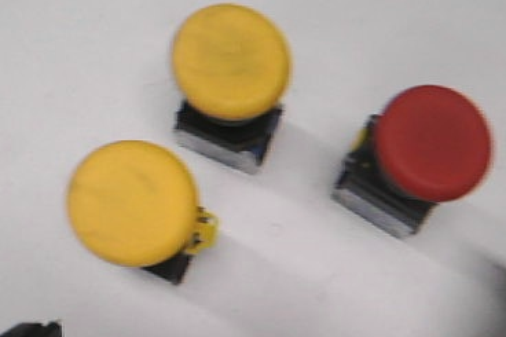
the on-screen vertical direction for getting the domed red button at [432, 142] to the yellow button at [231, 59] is up
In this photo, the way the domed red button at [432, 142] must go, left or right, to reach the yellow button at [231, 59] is left.
